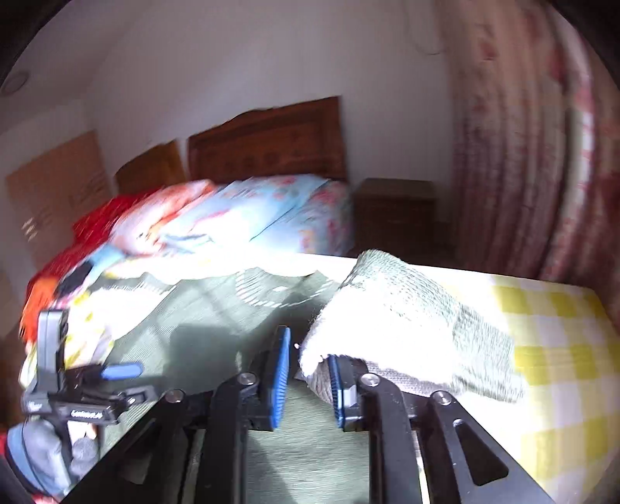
### For this image, is the spot at (325, 427) less than 8 centimetres away from the camera? (yes/no)
No.

### Determine the distance from the spot at (351, 100) to the spot at (325, 427). Use centimetres.
About 169 centimetres, straight-line.

### Give me the depth of the nightstand at (395, 213). Use centimetres.
Around 132 centimetres.

### The spot at (351, 100) — depth in centimetres?
Close to 127 centimetres.

### Judging from the image, how far is the spot at (269, 141) from the nightstand at (395, 213) in centimetres?
They're about 104 centimetres apart.

### Which is at less depth: the spot at (269, 141) or the spot at (386, 133)?
The spot at (386, 133), by the look of it.

### Looking at this photo, what's the depth of the spot at (187, 149) in centimetres?
Around 194 centimetres.

